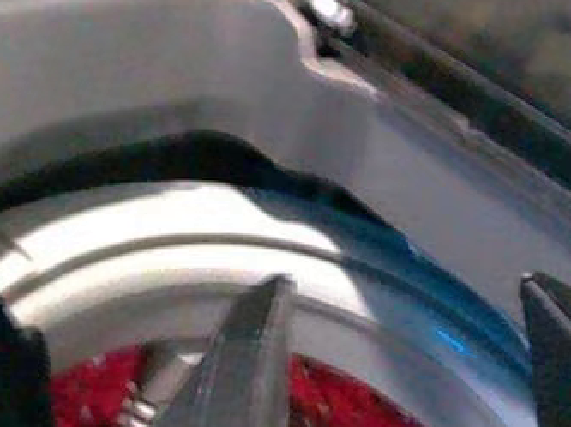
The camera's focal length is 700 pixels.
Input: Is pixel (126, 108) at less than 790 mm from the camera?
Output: Yep
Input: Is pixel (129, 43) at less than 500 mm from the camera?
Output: Yep
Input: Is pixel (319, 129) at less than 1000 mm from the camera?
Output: Yep
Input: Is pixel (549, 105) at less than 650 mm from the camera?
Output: Yep
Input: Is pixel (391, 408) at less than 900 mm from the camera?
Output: Yep
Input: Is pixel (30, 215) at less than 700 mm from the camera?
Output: Yep
